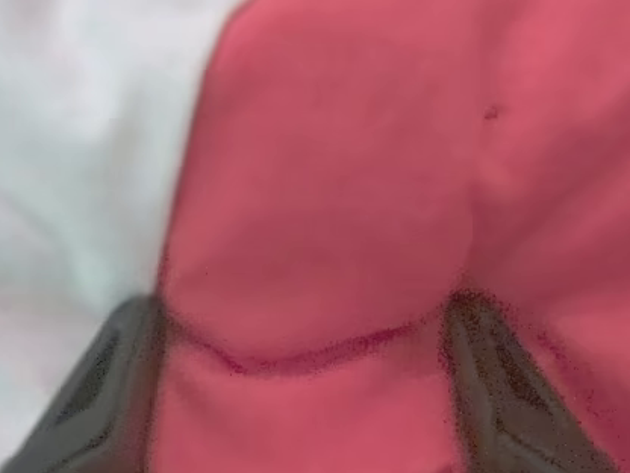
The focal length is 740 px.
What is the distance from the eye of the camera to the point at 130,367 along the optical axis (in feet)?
0.28

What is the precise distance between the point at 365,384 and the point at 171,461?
2.6 centimetres

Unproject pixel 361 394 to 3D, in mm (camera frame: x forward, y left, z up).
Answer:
(91, -6, -20)

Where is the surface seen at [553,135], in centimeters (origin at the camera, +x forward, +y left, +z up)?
(8.6, -2.7, 1.2)

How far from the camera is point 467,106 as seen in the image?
0.290 feet

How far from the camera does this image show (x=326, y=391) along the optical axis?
91 millimetres

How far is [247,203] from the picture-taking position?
8.8cm

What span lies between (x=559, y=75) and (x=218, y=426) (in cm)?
5.9

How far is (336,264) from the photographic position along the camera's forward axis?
8.9cm

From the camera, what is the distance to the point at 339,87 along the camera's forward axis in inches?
3.48

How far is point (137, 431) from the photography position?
85mm

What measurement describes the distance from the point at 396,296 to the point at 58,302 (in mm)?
44

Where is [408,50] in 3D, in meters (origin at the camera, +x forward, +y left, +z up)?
(0.089, -0.011, 0.022)

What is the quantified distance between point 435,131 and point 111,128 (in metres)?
0.04

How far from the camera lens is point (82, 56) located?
9.3cm

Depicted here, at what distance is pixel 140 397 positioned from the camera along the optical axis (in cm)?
8.7

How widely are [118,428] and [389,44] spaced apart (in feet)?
0.18

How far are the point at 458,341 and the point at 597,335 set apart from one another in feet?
0.06
